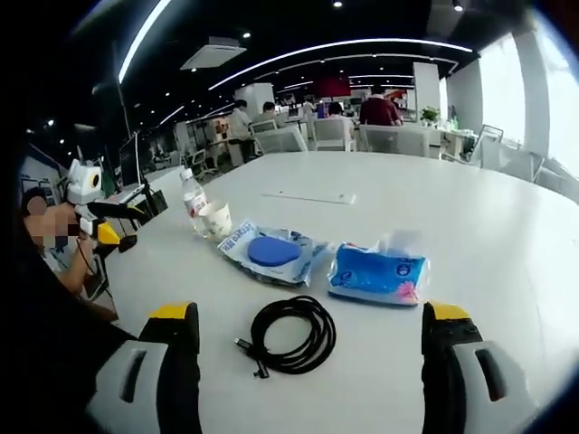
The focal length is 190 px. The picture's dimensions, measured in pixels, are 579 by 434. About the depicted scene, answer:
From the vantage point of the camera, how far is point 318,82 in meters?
3.008

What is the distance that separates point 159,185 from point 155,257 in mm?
1817

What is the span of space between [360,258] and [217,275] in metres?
0.269

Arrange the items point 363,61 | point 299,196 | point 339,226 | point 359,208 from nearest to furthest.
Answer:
point 339,226, point 359,208, point 299,196, point 363,61

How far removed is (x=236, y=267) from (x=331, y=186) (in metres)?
0.408

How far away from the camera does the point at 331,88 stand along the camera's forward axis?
2.941 meters

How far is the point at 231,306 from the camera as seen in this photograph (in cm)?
27.6

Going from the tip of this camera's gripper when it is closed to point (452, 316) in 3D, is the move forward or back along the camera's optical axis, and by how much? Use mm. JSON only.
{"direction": "back", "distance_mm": 64}

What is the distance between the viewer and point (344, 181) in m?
0.663

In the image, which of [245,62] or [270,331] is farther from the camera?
[245,62]

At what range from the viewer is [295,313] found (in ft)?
0.829

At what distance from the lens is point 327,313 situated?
0.243m

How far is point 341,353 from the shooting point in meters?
0.194

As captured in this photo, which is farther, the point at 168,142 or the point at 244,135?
the point at 168,142

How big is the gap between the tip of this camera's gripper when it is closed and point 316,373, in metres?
0.136

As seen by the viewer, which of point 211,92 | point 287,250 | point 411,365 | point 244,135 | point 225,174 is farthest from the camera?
point 211,92

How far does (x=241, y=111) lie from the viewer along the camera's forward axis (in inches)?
131.91

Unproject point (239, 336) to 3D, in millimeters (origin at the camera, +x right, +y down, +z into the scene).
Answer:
(-95, 166, 226)

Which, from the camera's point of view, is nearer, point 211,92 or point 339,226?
point 339,226

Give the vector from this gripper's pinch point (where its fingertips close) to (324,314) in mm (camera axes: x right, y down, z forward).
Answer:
(14, 73, 114)

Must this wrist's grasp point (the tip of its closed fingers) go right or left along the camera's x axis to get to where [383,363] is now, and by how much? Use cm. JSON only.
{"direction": "right", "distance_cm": 8.2}

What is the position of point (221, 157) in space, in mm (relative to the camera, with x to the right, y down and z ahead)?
(-2135, -1601, 4321)

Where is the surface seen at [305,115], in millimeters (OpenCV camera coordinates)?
(-8, -2262, 3653)

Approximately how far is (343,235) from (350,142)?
2.455m

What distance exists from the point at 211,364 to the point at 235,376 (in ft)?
0.139

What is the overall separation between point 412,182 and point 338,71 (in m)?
5.715

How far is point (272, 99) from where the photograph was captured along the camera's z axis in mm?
4426
